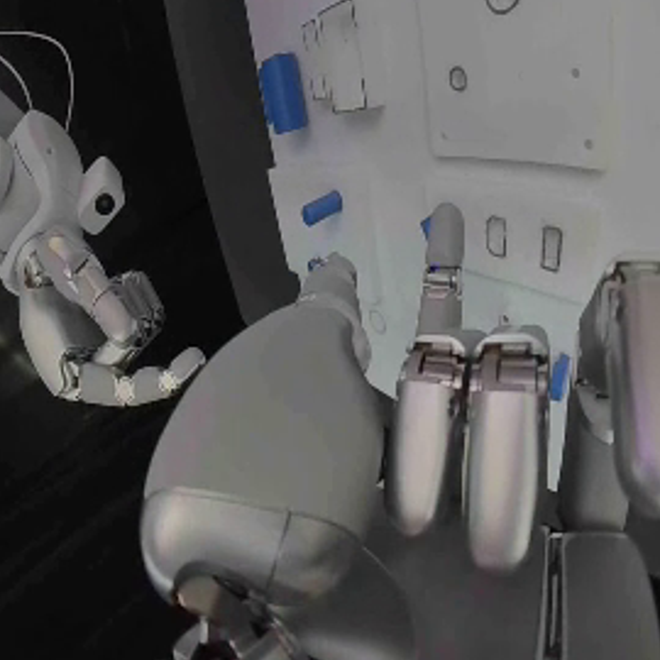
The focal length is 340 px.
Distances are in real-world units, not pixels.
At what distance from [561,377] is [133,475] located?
110.9 centimetres

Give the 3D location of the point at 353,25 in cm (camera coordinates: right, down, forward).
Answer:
(1.2, -16.9, 19.6)

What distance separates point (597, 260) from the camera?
149 millimetres

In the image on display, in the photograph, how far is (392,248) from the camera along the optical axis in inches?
10.67

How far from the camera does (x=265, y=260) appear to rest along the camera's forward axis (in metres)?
0.47

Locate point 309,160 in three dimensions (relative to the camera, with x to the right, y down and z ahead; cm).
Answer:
(-2.2, -12.9, 30.6)

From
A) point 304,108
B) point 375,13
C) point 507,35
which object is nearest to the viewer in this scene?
point 507,35

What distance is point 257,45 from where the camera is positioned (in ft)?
0.96

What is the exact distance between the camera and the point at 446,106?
177 millimetres

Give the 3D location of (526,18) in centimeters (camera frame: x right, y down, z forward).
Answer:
(9.6, -12.5, 11.9)

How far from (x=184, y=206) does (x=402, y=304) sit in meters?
0.99

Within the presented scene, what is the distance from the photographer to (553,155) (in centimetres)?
14.0

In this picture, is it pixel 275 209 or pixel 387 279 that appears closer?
pixel 387 279

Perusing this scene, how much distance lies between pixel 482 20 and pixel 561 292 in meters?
0.13

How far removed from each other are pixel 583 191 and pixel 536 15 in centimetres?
8.0

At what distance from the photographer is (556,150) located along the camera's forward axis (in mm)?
138

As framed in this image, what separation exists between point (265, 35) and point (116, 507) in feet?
3.42

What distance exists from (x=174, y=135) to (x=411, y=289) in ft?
3.30

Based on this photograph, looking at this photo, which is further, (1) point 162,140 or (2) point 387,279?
(1) point 162,140

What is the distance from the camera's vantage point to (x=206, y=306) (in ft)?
3.99

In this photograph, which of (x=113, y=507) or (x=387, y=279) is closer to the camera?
(x=387, y=279)

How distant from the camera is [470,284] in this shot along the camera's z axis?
227 mm

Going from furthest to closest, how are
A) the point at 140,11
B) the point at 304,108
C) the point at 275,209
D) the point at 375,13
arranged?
the point at 140,11, the point at 275,209, the point at 304,108, the point at 375,13
